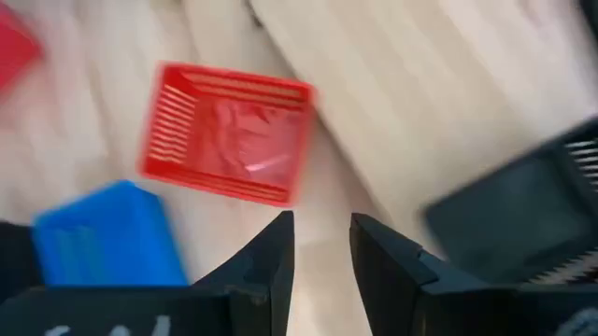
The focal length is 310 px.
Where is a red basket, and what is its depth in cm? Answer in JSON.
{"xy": [231, 118], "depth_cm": 34.1}
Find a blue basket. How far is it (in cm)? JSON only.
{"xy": [103, 238], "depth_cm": 35.2}
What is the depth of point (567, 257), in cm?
27.1
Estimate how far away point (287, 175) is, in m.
0.332
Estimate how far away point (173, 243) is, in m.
0.336
